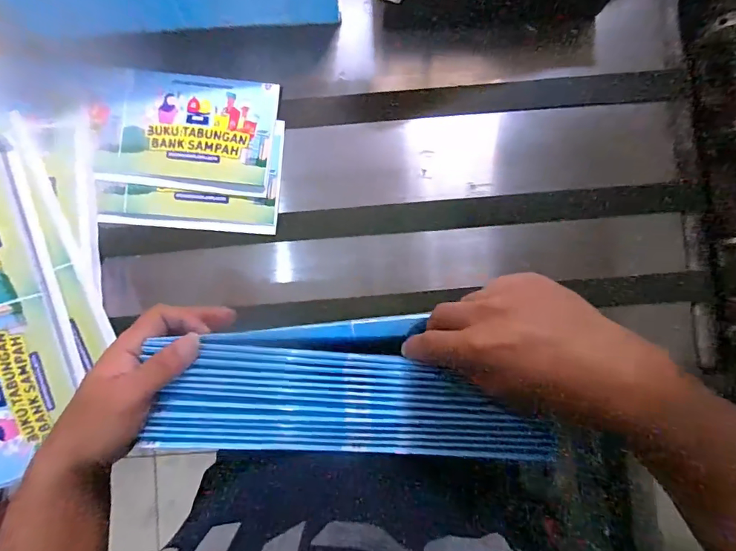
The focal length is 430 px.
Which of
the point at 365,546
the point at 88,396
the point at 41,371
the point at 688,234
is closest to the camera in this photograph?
the point at 365,546

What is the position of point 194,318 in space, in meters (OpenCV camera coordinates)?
(-0.140, 0.035, 0.344)

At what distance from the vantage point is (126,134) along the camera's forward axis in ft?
1.413

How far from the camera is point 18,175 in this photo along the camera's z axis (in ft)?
1.292

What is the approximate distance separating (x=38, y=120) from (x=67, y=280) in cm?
15.4

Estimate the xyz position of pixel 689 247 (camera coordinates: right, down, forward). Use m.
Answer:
(0.324, -0.028, 0.432)

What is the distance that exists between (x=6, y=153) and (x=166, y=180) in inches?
5.28

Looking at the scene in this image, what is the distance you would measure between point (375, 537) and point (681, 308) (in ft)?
1.268

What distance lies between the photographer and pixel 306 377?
0.326 meters

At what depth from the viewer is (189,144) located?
43.2cm

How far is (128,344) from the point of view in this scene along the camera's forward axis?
317 millimetres

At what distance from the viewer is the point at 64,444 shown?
0.963 ft

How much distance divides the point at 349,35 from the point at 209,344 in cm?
35.4

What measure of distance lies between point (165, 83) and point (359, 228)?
0.807 ft

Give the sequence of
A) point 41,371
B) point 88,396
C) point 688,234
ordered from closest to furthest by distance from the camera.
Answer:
point 88,396, point 41,371, point 688,234

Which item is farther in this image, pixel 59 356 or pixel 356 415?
pixel 59 356

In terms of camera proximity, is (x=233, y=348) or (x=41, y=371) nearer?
(x=233, y=348)

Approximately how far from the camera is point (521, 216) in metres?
0.431

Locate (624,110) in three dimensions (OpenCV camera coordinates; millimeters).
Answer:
(265, -171, 444)

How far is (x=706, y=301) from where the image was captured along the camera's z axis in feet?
1.385

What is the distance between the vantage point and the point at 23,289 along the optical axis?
0.386 metres

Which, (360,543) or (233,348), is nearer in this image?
(360,543)

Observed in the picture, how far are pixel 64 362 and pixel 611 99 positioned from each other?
0.601 m
